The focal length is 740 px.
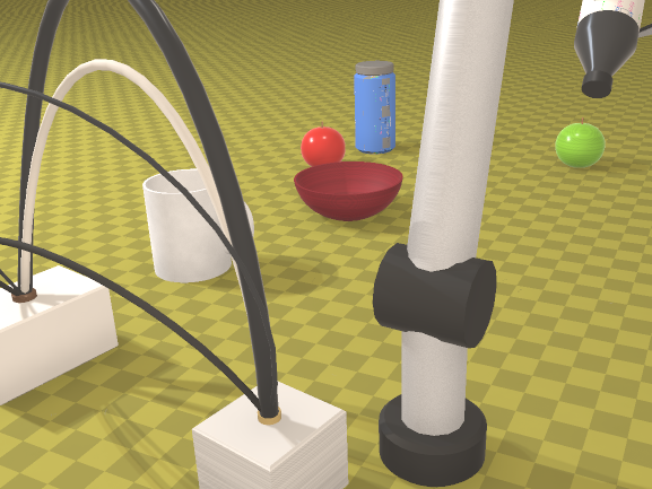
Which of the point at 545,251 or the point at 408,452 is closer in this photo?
the point at 408,452

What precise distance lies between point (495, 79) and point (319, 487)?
0.290 meters

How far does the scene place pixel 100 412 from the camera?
61.9 centimetres

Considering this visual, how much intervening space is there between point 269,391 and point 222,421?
0.155ft

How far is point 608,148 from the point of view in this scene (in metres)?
1.283

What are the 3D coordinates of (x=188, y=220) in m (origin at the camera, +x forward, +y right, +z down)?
(0.818, -0.152, -0.026)

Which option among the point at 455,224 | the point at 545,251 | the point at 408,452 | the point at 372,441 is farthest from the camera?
the point at 545,251

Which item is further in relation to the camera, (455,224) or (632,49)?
(632,49)

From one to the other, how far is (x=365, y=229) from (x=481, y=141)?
51.3 centimetres

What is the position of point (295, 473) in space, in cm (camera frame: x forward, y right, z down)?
(46.9, -1.9, 14.6)

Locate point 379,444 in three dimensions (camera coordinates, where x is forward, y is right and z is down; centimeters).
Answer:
(55.0, 4.0, 14.9)

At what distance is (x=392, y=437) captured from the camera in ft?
1.713

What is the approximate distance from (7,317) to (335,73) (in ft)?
5.049

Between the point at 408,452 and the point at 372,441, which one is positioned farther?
the point at 372,441

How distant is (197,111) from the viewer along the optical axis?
0.412 meters

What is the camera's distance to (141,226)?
1.017 m

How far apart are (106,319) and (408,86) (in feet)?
4.295

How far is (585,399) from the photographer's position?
0.611 metres

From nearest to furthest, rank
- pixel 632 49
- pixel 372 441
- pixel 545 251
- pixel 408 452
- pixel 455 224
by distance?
pixel 455 224 → pixel 408 452 → pixel 372 441 → pixel 632 49 → pixel 545 251

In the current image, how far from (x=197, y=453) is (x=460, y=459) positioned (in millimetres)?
180

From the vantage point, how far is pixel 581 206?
3.372ft

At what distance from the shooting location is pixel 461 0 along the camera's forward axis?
0.454m

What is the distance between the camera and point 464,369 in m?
0.513
